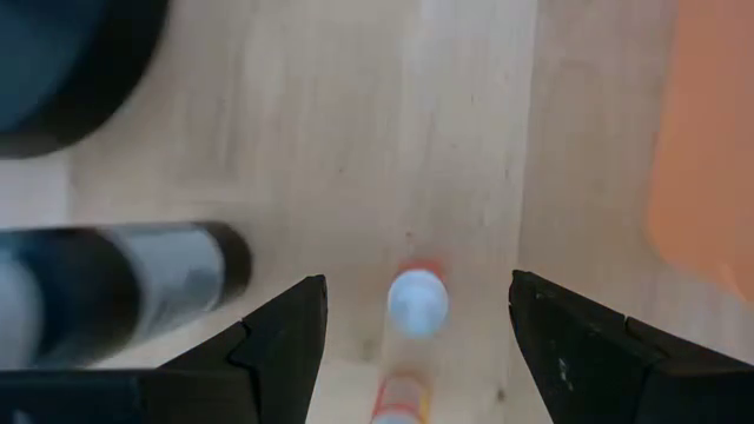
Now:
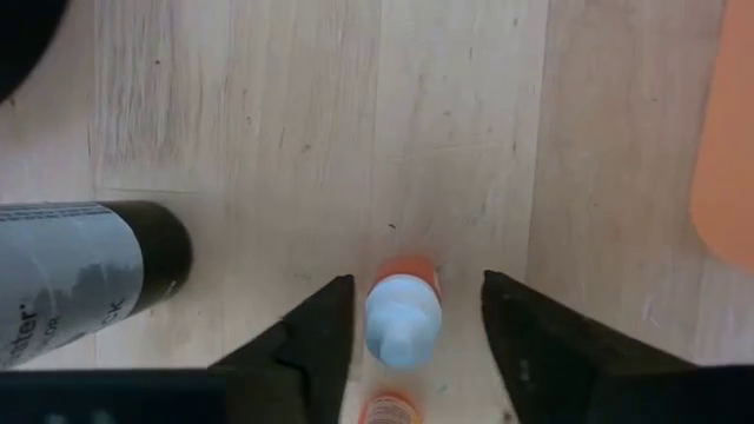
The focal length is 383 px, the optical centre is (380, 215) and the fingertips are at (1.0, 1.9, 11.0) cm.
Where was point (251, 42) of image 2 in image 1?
[298, 88]
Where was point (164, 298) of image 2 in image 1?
[236, 295]
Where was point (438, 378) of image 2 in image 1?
[445, 359]
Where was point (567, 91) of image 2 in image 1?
[547, 130]
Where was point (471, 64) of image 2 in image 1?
[472, 106]
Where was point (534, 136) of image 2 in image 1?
[522, 166]
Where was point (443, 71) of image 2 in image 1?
[450, 112]
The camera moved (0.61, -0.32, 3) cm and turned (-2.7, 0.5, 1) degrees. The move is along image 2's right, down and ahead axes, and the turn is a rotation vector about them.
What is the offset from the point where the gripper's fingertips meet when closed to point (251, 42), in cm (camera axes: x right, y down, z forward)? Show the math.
Same point in image 1: (298, 88)
Lens distortion: small
Without the rotation = (298, 88) rotated by (2.7, -0.5, -1) degrees = (291, 69)
Disparity in x = 291 − 251 = 40 px
Pixels from centre = 291 − 380 = -89 px
Depth = (focal length × move right − pixels from centre × move ahead) / disparity = (383 × 0.61 − (-89) × 3) / 40 = (233.63 − (-267)) / 40 = 500.63 / 40 = 12.5 cm
Right of the camera = (x − centre x) × depth / focal length = (251 − 380) × 12.5 / 383 = -4.2 cm
Down from the camera = (y − centre y) × depth / focal length = (42 − 215) × 12.5 / 383 = -5.6 cm
From the fingertips = (right, down, depth) − fingertips = (-4.2, -5.6, 12.5) − (1.0, 1.9, 11.0) = (-5.2, -7.5, 1.5) cm
Between the fingers? no
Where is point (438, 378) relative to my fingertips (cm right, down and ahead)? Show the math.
Same point in image 1: (445, 359)
Lens distortion: small
Without the rotation = (445, 359) rotated by (2.7, -0.5, -1) degrees = (443, 337)
Disparity in y = 337 − 378 = -41 px
Pixels from centre = 337 − 215 = 122 px
Depth = (focal length × move down − pixels from centre × move ahead) / disparity = (383 × (-0.32) − 122 × 3) / (-41) = (-122.56 − 366) / (-41) = -488.56 / (-41) = 11.9 cm
Right of the camera = (x − centre x) × depth / focal length = (438 − 380) × 11.9 / 383 = 1.8 cm
Down from the camera = (y − centre y) × depth / focal length = (378 − 215) × 11.9 / 383 = 5.1 cm
From the fingertips = (right, down, depth) − fingertips = (1.8, 5.1, 11.9) − (1.0, 1.9, 11.0) = (0.8, 3.2, 0.9) cm
Between the fingers? no
